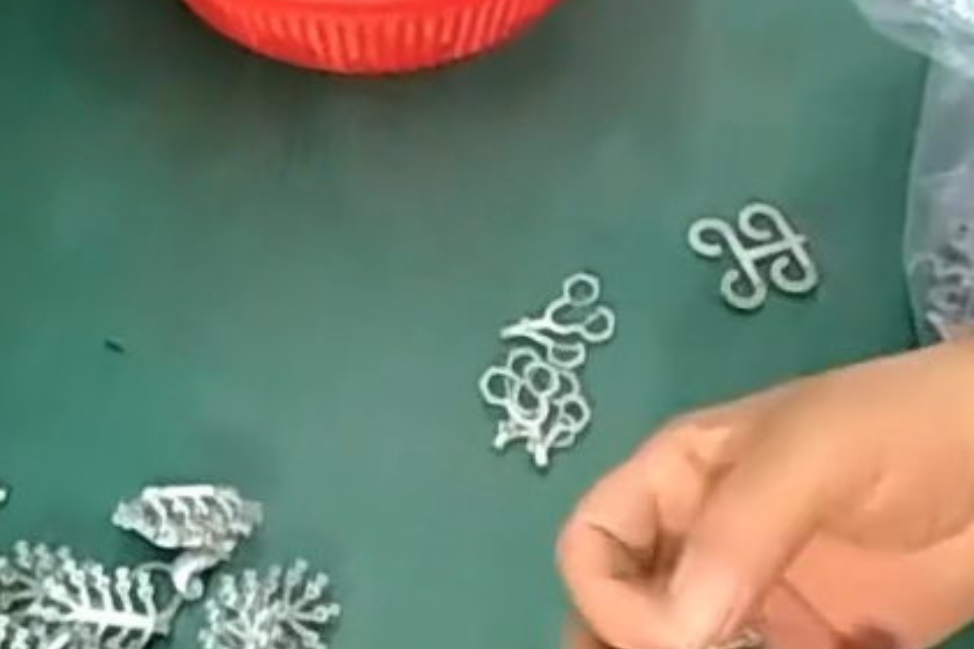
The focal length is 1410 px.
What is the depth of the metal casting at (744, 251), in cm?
47.9
